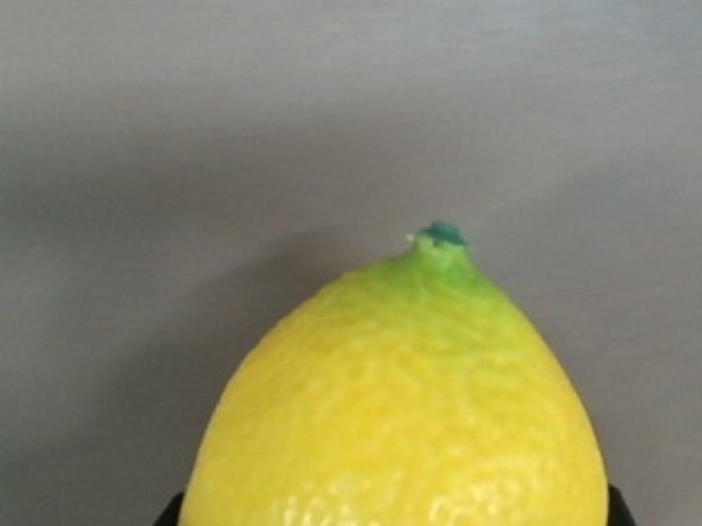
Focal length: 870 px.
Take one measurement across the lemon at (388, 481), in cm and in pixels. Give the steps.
Real size ≈ 5.8 cm
Endpoints: (190, 481), (606, 481)
Size in pixels = 606 − 190 = 416 px
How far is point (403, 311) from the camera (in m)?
0.119
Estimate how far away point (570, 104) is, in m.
0.187
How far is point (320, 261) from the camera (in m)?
0.187
